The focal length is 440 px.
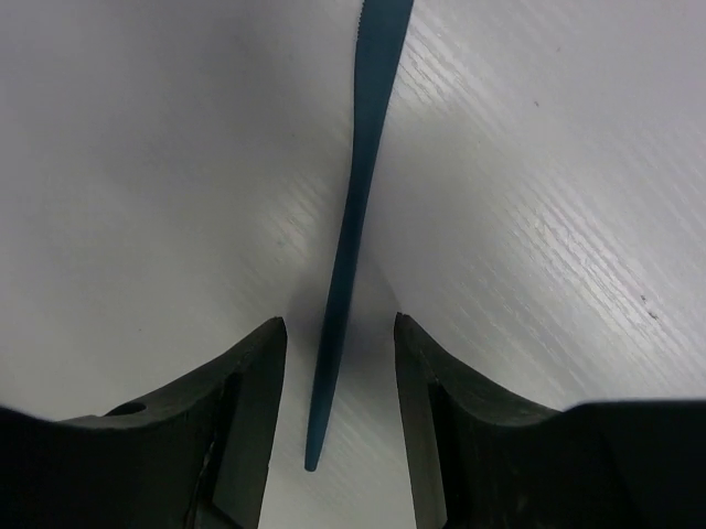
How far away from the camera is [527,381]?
15.3 centimetres

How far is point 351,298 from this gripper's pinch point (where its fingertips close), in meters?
0.01

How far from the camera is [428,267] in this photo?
0.15 meters

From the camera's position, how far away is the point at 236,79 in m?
0.14

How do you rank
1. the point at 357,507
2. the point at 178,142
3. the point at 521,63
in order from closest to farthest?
the point at 521,63
the point at 178,142
the point at 357,507

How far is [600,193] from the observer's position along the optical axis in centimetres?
13.1

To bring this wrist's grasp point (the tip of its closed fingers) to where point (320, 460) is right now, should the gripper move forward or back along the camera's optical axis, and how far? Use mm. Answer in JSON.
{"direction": "forward", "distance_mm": 28}

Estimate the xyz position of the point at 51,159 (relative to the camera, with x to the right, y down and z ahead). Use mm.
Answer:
(-108, -39, 153)

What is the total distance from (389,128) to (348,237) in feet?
0.12

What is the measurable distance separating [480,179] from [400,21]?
0.05 metres

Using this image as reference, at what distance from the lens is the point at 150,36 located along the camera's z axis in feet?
0.45

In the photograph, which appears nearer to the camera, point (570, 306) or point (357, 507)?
point (570, 306)

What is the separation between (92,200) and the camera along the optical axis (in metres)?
0.16

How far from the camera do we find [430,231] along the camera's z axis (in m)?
0.14

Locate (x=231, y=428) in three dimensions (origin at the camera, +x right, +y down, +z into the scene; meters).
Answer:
(-0.022, 0.029, 0.078)

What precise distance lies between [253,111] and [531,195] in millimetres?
91

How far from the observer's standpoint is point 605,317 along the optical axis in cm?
14.3

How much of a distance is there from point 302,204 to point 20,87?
0.344 feet

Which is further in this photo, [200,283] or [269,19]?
[200,283]

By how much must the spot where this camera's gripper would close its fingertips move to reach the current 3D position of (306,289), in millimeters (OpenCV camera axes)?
(-12, -12, 6)

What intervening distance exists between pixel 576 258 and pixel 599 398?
53 mm

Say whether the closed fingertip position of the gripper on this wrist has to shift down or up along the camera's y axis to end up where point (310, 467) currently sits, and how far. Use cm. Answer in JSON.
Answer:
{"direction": "down", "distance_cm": 6.2}

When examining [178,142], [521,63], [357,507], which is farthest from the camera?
[357,507]

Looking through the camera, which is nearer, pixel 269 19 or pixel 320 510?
pixel 269 19

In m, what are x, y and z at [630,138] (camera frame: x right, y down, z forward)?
(0.080, -0.038, 0.126)

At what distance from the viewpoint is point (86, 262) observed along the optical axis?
0.539ft

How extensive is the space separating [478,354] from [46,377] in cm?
17.8
